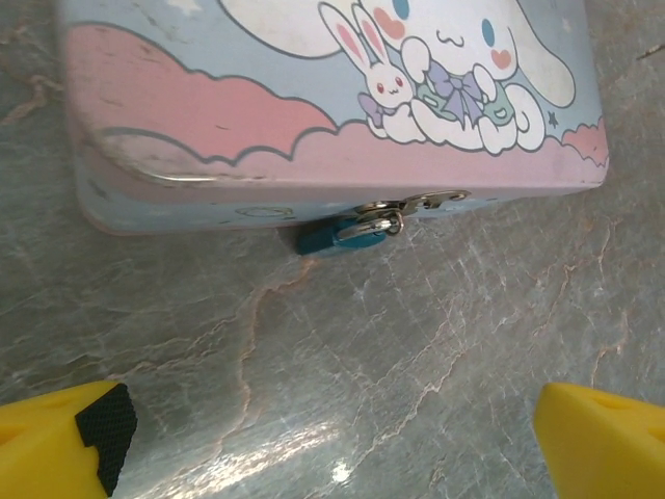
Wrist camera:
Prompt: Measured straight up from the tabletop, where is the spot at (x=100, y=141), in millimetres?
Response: 74 millimeters

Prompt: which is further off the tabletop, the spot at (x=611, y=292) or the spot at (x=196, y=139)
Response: the spot at (x=196, y=139)

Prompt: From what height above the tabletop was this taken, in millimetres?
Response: 141 millimeters

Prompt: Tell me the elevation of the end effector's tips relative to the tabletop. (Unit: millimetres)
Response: 59 millimeters

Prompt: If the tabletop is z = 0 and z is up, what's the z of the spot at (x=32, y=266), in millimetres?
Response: 0 millimeters

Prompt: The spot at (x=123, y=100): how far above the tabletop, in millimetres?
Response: 75 millimeters

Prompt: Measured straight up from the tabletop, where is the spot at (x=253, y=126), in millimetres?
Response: 75 millimeters

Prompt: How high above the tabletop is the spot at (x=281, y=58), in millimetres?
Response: 75 millimeters

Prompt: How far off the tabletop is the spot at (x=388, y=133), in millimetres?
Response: 75 millimeters

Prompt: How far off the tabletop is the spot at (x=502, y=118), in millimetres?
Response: 74 millimeters

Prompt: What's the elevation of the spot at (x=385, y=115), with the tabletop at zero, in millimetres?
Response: 75 millimeters

